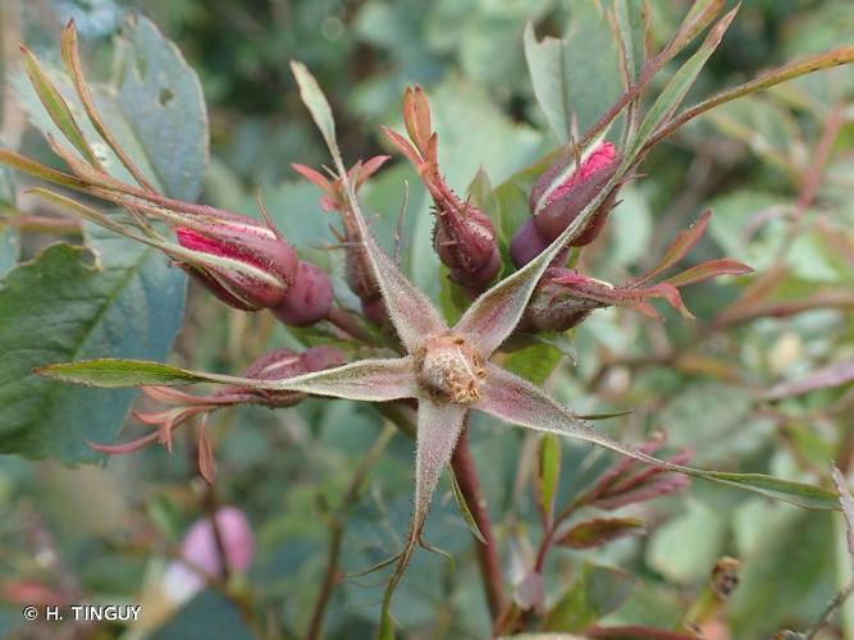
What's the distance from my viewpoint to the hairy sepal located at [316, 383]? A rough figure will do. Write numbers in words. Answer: eight centimetres
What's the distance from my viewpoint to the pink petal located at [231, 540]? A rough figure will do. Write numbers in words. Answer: sixteen centimetres
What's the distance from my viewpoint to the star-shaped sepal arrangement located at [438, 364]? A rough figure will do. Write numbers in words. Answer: eight centimetres
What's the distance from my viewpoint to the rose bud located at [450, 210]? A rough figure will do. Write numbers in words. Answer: nine centimetres
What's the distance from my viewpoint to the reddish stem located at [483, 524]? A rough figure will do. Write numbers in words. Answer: ten centimetres
